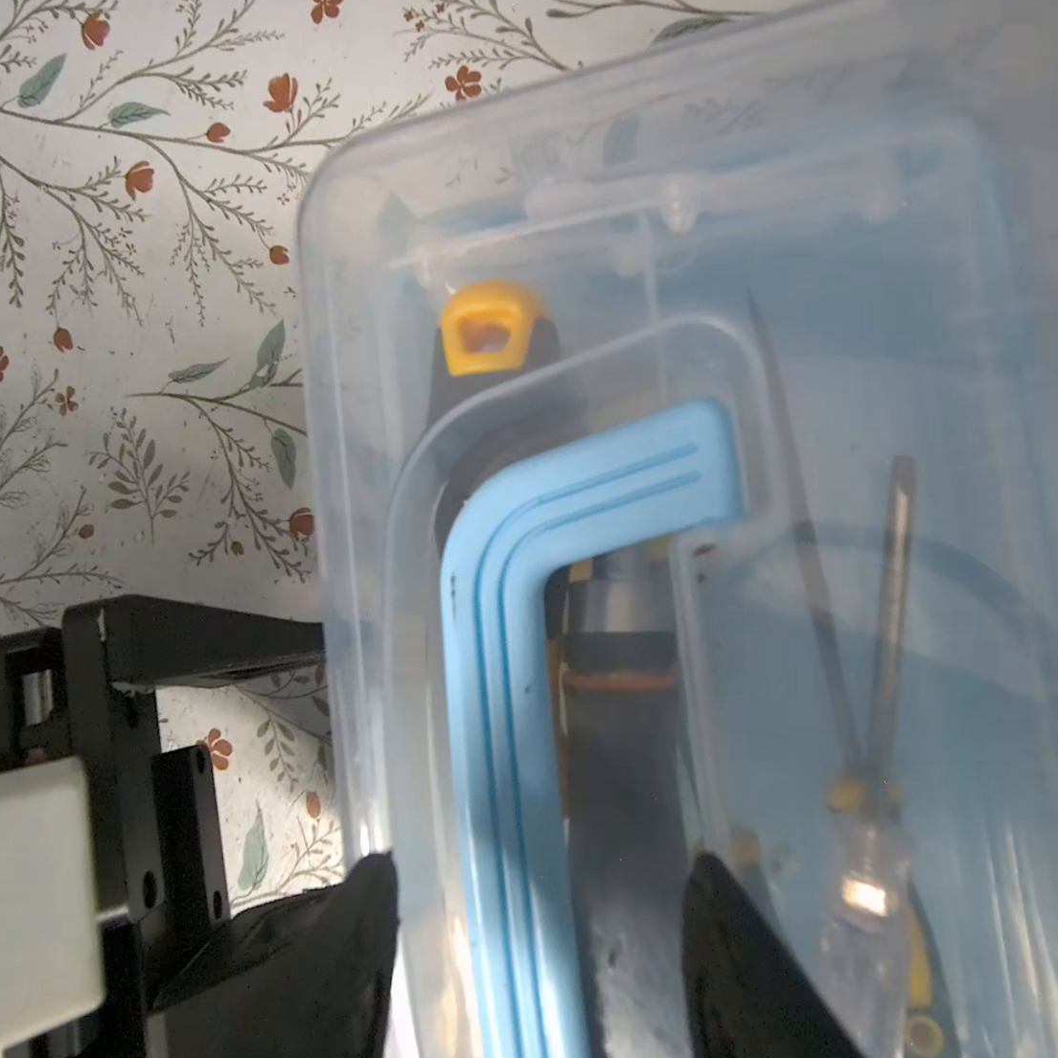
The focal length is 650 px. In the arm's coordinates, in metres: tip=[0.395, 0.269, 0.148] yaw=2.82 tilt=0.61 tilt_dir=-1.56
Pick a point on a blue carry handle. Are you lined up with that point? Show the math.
Blue carry handle: pixel (647, 480)
Going straight down, the gripper lands at: (552, 857)
Error right in the picture ≈ 0.017 m
Error up in the picture ≈ 0.058 m
Picture right, in the arm's axes = (cos(yaw), sin(yaw)) = (cos(2.82), sin(2.82)) = (-0.949, 0.316)
Picture up, in the arm's axes = (-sin(yaw), cos(yaw)) = (-0.316, -0.949)
Move = error right * picture right + error up * picture up = 0.017 * (-0.949, 0.316) + 0.058 * (-0.316, -0.949) = (-0.034, -0.050) m
Goal = tip + move = (0.395, 0.269) + (-0.034, -0.050) = (0.361, 0.219) m
Distance to move = sqrt((-0.034)^2 + (-0.050)^2) = 0.060 m
Lined up (within 0.02 m)? 0.060 >= 0.02, so no
